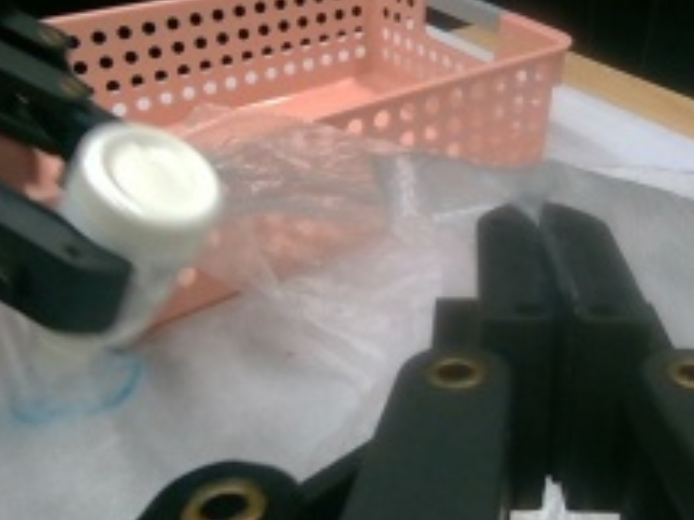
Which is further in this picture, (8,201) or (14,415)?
(14,415)

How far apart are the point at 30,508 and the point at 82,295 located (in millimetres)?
143

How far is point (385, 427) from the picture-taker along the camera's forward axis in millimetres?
65

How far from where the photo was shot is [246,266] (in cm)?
33.9

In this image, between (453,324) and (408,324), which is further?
(408,324)

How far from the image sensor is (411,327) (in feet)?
1.02

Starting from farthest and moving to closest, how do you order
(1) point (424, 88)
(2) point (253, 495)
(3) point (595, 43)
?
(3) point (595, 43) → (1) point (424, 88) → (2) point (253, 495)

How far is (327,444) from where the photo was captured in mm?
270

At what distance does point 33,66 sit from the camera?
0.640 ft

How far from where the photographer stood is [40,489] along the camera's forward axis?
27.1 centimetres

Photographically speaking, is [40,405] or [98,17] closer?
[40,405]

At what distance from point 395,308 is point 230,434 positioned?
3.49 inches

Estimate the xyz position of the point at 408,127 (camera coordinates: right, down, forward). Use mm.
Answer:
(31, -66, 350)

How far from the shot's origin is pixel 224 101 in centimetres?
51.1

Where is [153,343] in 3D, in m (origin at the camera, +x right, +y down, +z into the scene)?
(-0.082, 0.036, 0.329)

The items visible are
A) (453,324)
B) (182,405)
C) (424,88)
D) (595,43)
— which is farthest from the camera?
(595,43)

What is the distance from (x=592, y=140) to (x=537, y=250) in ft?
1.28

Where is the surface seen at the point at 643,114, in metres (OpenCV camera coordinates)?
(0.221, -0.109, 0.494)

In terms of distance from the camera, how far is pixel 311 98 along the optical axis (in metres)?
0.53

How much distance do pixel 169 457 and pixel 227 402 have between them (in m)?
0.03

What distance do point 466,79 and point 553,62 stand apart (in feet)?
0.20

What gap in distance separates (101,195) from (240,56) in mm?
375

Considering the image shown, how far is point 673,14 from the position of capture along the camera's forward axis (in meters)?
1.30
